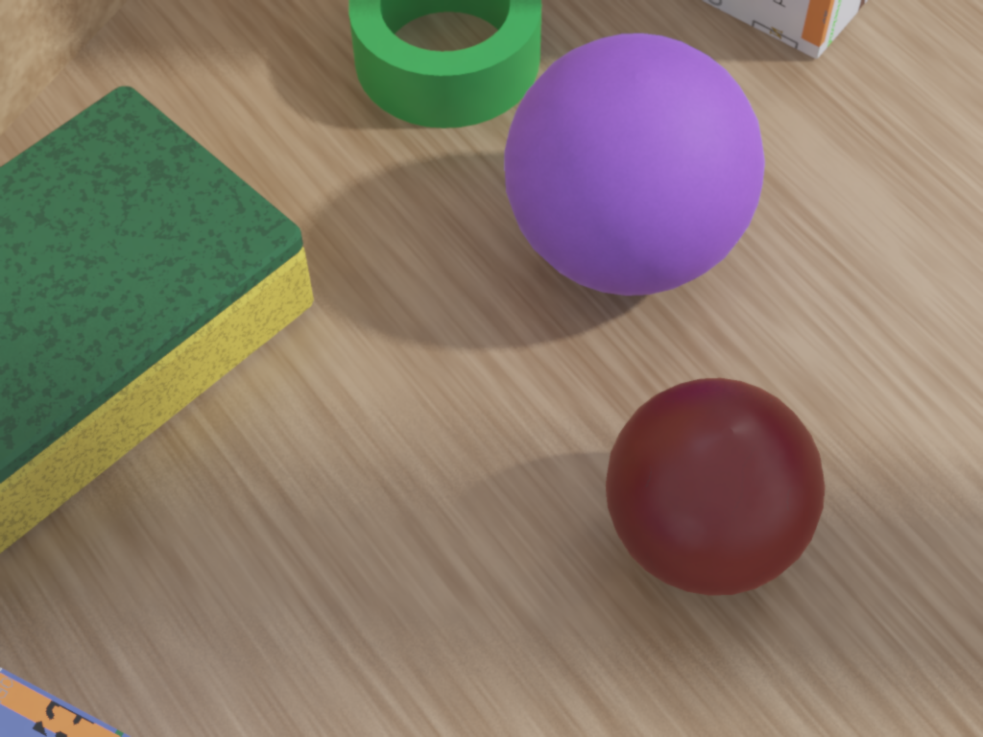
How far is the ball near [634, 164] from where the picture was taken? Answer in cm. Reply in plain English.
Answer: The ball near [634, 164] sits 31.3 cm from the camera.
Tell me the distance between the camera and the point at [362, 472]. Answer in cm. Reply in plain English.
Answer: The point at [362, 472] appears at a camera distance of 33.3 cm.
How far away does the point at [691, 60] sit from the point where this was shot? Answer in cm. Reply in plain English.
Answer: In camera coordinates, the point at [691, 60] has a depth of 32.3 cm.
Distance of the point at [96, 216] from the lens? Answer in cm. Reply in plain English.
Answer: The z-distance from the camera to the point at [96, 216] is 33.5 cm.
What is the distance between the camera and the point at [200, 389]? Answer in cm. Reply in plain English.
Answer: Measured from the camera, the point at [200, 389] is 34.0 cm away.
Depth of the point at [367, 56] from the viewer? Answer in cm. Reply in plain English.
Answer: The point at [367, 56] has a depth from the camera of 37.6 cm.
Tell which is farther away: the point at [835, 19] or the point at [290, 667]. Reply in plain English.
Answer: Of the point at [835, 19] and the point at [290, 667], the more distant from the viewpoint is the point at [835, 19].
